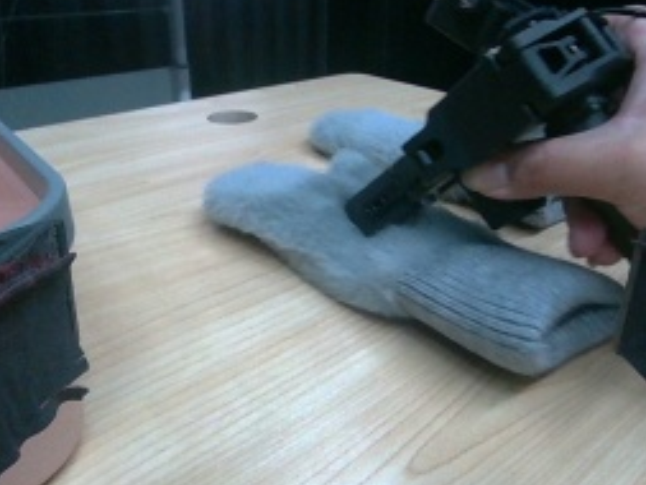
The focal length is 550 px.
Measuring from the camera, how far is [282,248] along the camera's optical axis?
0.285 meters

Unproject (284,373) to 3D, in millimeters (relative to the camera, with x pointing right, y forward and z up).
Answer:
(-15, 219, -52)

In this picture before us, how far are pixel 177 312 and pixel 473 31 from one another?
0.174 metres

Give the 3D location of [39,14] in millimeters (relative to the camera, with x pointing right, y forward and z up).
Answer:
(-788, 1464, 635)

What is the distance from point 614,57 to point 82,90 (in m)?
1.551

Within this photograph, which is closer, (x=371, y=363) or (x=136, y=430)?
(x=136, y=430)

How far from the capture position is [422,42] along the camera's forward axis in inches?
49.18

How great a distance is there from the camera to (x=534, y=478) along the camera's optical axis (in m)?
0.180

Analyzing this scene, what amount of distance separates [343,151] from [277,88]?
0.328 m

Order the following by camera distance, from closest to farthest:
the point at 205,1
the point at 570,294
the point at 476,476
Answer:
1. the point at 476,476
2. the point at 570,294
3. the point at 205,1

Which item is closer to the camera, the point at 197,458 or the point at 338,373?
the point at 197,458

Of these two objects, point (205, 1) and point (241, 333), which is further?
point (205, 1)

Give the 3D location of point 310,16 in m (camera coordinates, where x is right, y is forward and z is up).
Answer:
(-0.051, 2.101, 0.872)

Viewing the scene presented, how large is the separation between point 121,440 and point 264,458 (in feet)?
0.162

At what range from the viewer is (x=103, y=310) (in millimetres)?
251

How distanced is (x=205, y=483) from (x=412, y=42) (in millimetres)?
1247

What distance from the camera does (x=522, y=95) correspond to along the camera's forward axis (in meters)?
0.194

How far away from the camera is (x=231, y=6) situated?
1.865 m

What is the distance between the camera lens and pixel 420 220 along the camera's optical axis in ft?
0.876

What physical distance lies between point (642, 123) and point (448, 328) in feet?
0.320

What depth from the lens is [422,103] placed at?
596 mm

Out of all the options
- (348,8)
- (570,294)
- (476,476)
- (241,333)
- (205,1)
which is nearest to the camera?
(476,476)

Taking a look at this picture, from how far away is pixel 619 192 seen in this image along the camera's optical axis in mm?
188
